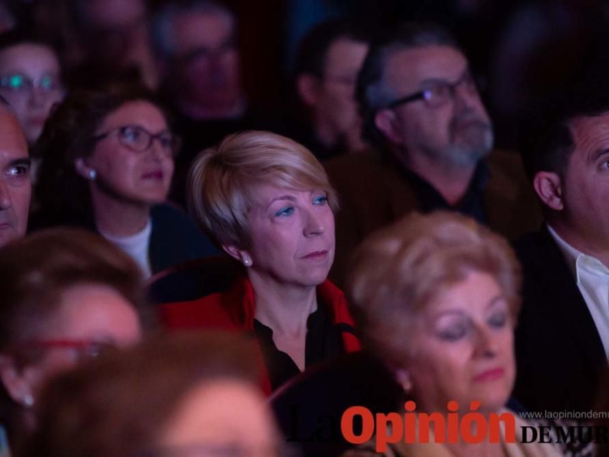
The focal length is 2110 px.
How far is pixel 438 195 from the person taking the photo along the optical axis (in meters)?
6.91

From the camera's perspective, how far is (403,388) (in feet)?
12.3

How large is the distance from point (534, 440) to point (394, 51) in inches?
139

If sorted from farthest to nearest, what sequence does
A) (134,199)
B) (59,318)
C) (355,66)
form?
(355,66) > (134,199) > (59,318)

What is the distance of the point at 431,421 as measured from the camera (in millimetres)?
3595

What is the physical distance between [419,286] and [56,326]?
702 millimetres

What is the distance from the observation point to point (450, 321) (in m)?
3.52

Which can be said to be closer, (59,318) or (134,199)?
(59,318)

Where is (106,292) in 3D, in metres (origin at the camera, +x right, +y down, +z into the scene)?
(-0.30, 0.10, 3.17)

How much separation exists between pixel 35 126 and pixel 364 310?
12.2 ft

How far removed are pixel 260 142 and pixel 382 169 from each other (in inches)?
86.9

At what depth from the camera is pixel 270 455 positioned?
2424 mm

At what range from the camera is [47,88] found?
7.31m

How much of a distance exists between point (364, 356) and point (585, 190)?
1.32m

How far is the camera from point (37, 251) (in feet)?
10.6

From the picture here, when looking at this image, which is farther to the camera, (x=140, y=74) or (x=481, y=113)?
(x=140, y=74)

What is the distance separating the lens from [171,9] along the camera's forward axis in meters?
9.50

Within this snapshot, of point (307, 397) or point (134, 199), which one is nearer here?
point (307, 397)

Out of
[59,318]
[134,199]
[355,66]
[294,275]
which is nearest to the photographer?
[59,318]

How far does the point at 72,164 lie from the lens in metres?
6.61

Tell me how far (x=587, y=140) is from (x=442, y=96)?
6.80ft

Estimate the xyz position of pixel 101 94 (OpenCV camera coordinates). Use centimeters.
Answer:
(-64, -42, 661)

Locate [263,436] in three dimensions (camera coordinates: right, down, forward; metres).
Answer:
(-0.05, 0.24, 2.38)
